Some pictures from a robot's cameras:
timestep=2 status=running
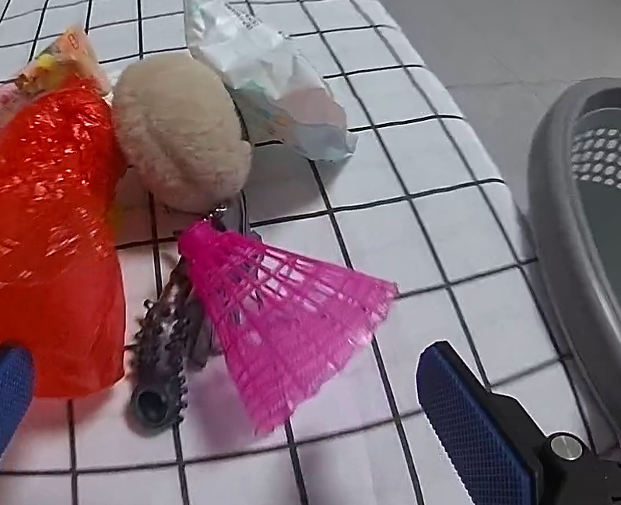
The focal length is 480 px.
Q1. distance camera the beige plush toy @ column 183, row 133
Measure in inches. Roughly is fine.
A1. 6

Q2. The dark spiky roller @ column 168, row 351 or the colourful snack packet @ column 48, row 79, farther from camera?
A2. colourful snack packet

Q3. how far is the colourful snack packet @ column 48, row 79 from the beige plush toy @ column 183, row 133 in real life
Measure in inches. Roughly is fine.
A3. 4

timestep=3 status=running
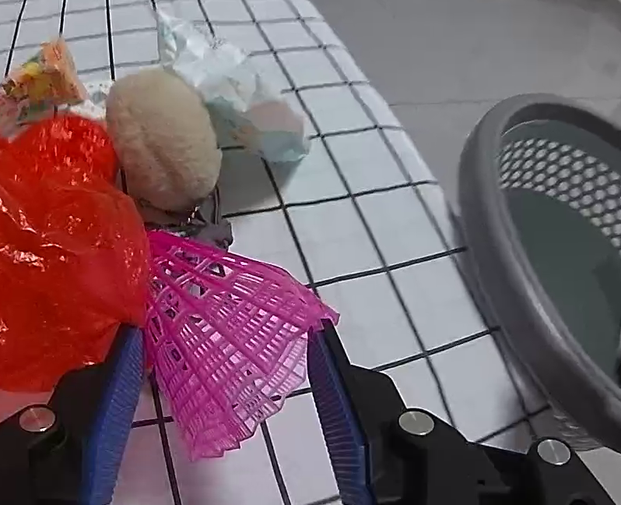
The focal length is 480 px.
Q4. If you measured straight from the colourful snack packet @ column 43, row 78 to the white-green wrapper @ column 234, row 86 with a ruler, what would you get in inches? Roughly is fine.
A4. 4

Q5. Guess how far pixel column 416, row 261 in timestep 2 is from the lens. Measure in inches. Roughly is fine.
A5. 8

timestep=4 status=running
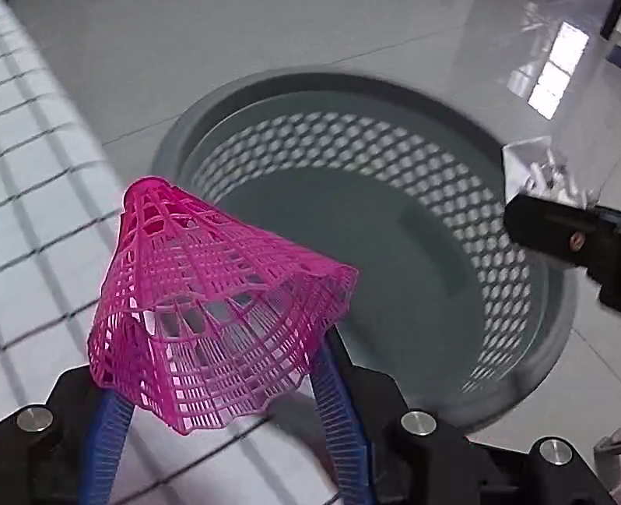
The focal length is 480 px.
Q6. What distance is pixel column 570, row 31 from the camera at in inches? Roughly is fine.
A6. 74

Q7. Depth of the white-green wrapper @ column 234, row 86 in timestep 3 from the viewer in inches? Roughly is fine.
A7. 8

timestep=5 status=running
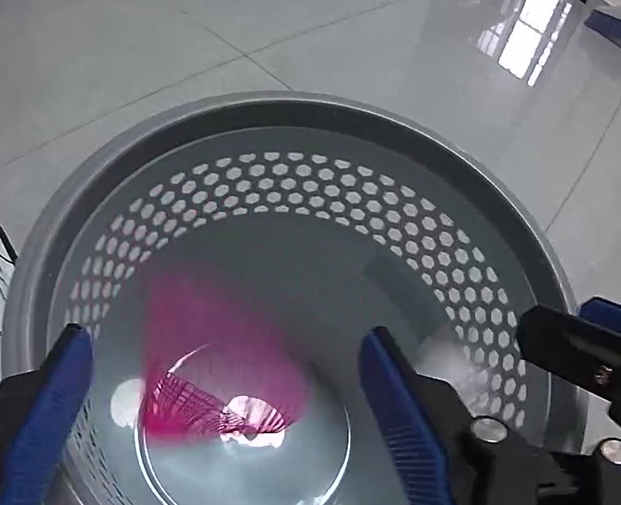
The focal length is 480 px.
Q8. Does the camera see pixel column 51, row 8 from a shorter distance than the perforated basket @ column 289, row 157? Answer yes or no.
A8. No.

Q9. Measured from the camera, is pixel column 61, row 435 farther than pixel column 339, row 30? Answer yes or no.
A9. No.

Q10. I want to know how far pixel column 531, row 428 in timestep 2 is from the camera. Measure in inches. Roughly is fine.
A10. 3

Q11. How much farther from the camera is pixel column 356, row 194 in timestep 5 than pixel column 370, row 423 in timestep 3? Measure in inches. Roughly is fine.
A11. 9

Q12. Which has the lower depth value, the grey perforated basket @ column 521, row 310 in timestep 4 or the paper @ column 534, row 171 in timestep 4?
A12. paper

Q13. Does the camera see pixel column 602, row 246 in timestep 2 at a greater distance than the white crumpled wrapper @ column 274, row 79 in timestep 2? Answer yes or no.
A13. Yes.

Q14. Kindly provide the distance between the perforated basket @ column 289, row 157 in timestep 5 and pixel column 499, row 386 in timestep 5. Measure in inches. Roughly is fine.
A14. 7

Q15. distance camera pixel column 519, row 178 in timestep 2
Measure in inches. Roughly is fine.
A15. 34

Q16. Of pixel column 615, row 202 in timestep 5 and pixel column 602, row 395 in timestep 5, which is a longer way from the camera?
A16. pixel column 615, row 202 in timestep 5

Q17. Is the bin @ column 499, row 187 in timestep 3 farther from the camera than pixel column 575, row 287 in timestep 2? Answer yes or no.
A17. Yes.

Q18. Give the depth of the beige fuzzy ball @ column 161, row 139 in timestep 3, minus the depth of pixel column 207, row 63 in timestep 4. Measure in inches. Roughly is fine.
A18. -38

